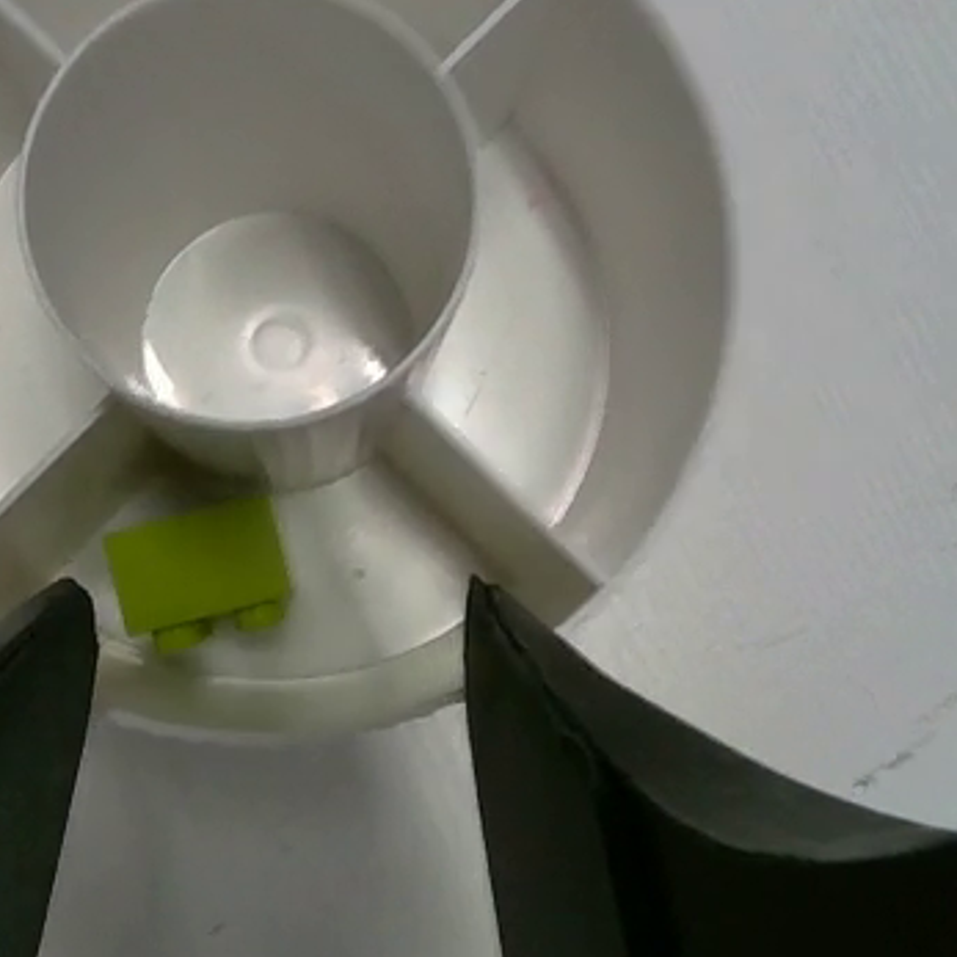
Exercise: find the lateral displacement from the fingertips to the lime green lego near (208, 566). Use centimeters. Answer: Left by 1.5 centimeters
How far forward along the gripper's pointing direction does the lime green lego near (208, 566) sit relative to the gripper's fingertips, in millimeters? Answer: 31 millimeters
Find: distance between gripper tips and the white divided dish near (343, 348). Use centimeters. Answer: 10.0 centimeters
